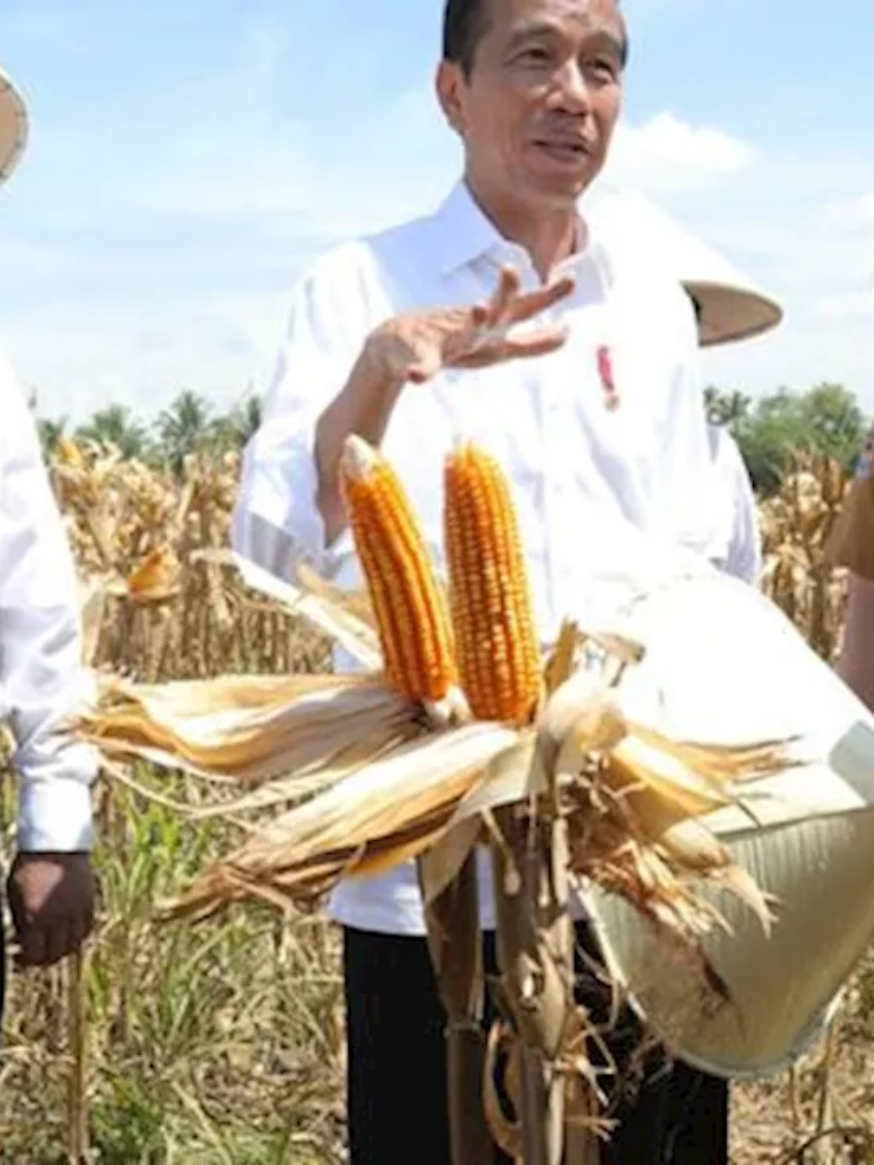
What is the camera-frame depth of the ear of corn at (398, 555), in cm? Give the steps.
Edge pixels: (363, 439), (428, 706)
Physical size across the view ≈ 25.8 cm
Size in pixels = sqrt((428 - 363)^2 + (706 - 439)^2) = 275 px
Focal length ≈ 1830 px
Depth = focal length * physical size / size in pixels = 1830 * 25.8 / 275 = 171.7 cm
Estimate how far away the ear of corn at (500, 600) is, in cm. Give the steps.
Edge pixels: (468, 443), (509, 724)
Physical size across the view ≈ 26.2 cm
Size in pixels = sqrt((509 - 468)^2 + (724 - 443)^2) = 284 px
Depth = focal length * physical size / size in pixels = 1830 * 26.2 / 284 = 168.8 cm
